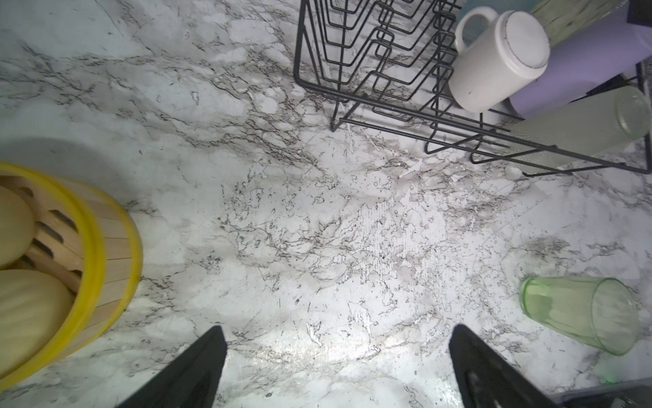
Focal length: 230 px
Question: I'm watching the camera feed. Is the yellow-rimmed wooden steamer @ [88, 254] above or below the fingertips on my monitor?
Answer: Above

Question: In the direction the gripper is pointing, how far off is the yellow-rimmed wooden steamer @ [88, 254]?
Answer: 8.3 cm

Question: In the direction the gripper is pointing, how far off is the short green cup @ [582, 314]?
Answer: 12.2 cm

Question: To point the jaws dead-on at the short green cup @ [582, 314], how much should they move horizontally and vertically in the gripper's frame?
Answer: Right 29.2 cm, down 13.6 cm

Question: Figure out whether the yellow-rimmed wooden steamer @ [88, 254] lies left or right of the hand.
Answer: Left

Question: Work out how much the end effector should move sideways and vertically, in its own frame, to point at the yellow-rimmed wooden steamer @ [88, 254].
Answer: Left 19.3 cm, down 2.4 cm

